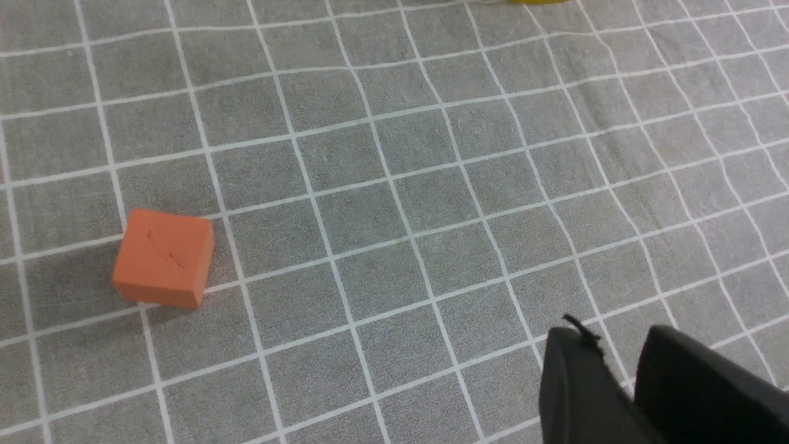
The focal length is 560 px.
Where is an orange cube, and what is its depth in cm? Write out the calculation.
Pixel: (164, 258)
Endpoints: (157, 304), (171, 213)
Apparent span = √((171 − 157)² + (304 − 213)²) = 92 px
Actual span ≈ 4.4 cm
Distance = focal length × actual span ÷ apparent span = 560 × 4.4 ÷ 92 = 26.8 cm
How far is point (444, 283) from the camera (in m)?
0.319
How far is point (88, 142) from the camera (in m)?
0.299
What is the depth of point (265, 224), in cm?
30.6
